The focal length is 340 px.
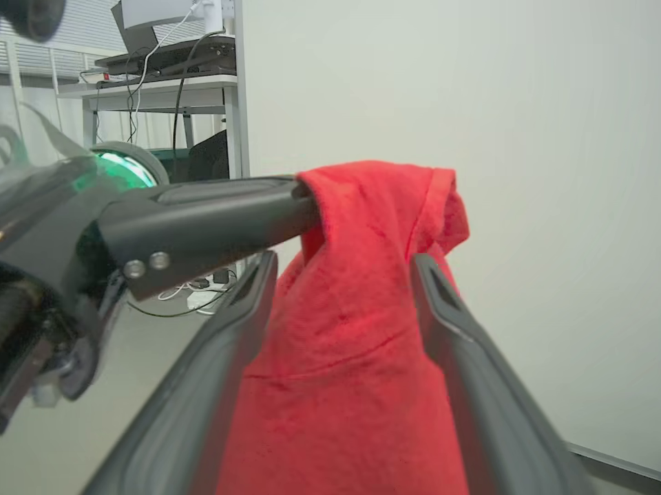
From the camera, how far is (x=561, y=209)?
0.53 m

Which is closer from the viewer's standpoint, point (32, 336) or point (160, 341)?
point (32, 336)

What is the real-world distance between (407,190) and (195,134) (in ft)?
7.50

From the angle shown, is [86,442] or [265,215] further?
[86,442]

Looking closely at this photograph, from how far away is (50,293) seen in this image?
7.9cm

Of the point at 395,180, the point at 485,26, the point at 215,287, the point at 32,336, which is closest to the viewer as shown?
the point at 32,336

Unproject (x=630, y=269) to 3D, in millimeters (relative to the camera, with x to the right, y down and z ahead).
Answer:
(474, 36, 501)

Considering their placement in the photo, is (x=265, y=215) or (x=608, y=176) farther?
(x=608, y=176)

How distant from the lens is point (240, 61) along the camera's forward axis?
78.3 centimetres

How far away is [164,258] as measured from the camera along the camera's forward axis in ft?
0.29

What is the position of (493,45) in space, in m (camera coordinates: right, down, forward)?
(0.258, -0.323, 0.518)

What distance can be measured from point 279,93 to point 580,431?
0.92 meters

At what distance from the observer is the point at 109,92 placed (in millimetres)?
1267

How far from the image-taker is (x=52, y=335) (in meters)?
0.08

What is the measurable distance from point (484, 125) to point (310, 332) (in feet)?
1.88

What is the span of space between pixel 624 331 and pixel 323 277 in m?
0.66

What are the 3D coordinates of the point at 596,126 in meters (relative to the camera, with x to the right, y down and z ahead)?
(0.397, -0.182, 0.476)

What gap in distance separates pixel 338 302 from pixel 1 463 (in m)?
0.98

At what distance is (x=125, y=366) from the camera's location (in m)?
0.97

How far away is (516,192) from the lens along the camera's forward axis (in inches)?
22.02

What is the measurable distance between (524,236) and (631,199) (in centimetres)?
16.0

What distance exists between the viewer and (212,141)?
1.68 meters

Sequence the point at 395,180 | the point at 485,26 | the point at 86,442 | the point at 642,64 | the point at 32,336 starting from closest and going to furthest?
the point at 32,336 < the point at 395,180 < the point at 642,64 < the point at 485,26 < the point at 86,442
